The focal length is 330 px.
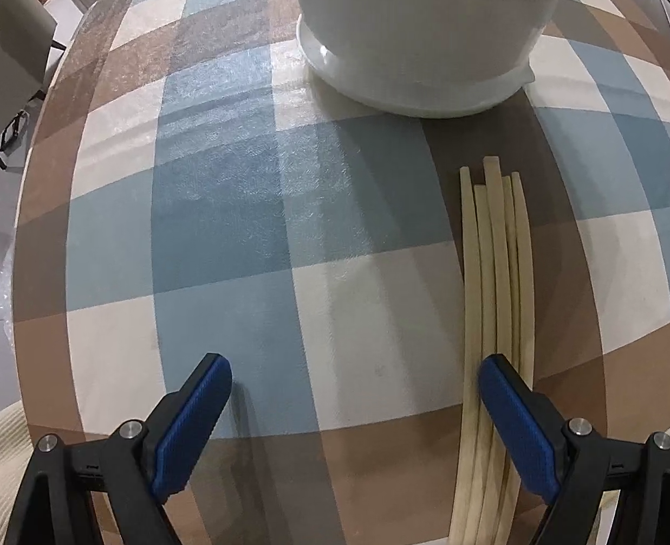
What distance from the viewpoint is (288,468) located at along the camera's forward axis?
0.113m

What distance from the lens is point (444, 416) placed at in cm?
11.3

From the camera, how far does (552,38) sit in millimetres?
141

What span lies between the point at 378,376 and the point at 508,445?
0.174 ft

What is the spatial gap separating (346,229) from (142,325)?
0.096 metres

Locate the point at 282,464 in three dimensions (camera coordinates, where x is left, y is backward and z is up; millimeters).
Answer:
(21, -114, -74)

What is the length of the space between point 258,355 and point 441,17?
0.130 meters

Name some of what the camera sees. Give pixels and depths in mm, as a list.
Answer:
- white utensil holder (425, 10): 72 mm
- checked tablecloth (225, 227): 131 mm

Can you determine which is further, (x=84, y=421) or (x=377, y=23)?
(x=84, y=421)

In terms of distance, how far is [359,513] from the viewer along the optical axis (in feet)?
0.355

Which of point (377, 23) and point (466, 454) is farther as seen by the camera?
point (466, 454)

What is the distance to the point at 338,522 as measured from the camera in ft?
0.354

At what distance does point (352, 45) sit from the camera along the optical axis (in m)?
0.100

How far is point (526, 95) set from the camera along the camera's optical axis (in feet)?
0.437

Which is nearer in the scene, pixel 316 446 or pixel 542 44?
pixel 316 446

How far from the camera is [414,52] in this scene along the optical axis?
9.2cm

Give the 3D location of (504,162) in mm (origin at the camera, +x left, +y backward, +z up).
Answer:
(-74, -127, 48)

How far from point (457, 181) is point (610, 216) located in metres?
0.084
